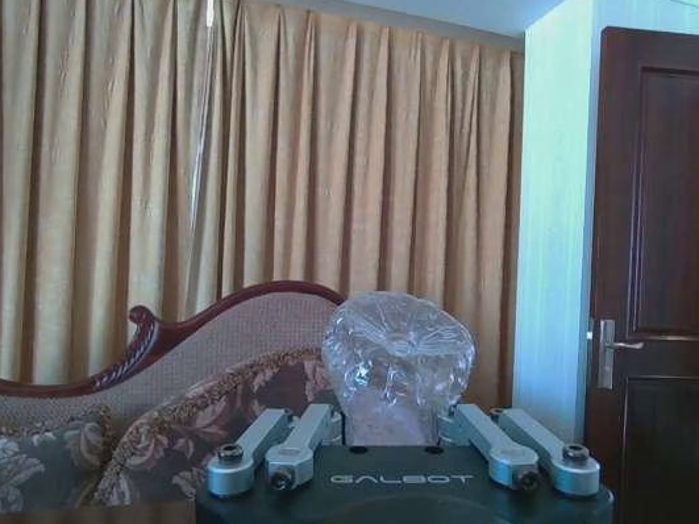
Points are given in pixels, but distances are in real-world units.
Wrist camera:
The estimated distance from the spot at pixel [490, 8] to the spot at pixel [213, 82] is 1.23 meters.
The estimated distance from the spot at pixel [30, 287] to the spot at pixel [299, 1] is 1.71 meters.
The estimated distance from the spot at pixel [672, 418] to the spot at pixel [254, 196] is 1.88 meters.
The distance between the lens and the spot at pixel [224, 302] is 1.82 meters.
